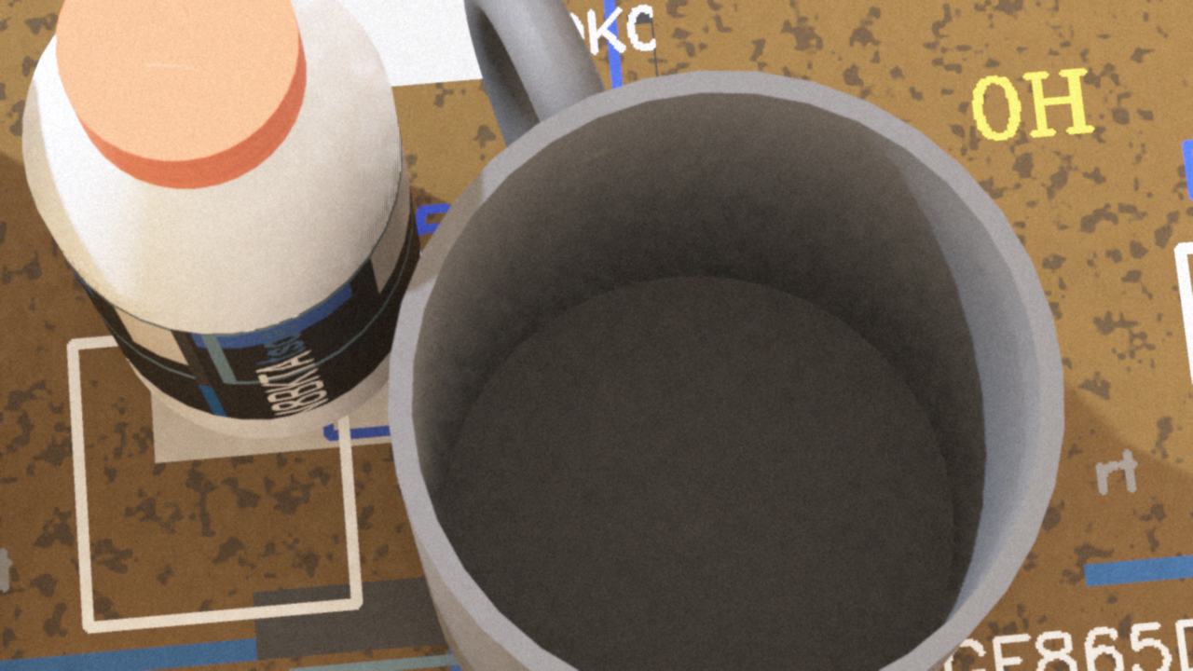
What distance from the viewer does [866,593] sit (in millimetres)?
514

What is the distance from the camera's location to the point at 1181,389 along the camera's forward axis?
0.526 meters

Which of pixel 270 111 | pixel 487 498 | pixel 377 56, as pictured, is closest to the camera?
pixel 270 111

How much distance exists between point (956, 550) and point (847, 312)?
0.133 ft

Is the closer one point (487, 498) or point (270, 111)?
point (270, 111)

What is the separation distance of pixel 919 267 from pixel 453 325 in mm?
66

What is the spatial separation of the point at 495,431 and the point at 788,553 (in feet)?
0.163

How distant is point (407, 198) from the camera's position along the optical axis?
1.554 ft

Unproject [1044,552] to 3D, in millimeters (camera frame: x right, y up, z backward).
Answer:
(70, -34, -520)

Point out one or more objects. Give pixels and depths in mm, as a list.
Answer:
- bottle [229, 200]: 423 mm

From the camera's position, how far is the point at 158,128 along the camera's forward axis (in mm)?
406

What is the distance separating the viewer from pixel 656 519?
1.694 feet

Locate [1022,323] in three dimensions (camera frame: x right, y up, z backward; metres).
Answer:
(0.055, 0.002, -0.428)

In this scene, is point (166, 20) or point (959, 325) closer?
point (166, 20)

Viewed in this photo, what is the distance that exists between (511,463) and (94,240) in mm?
104

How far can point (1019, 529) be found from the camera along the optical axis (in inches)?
16.40

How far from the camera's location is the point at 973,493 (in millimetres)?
491

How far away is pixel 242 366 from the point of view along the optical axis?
18.56 inches
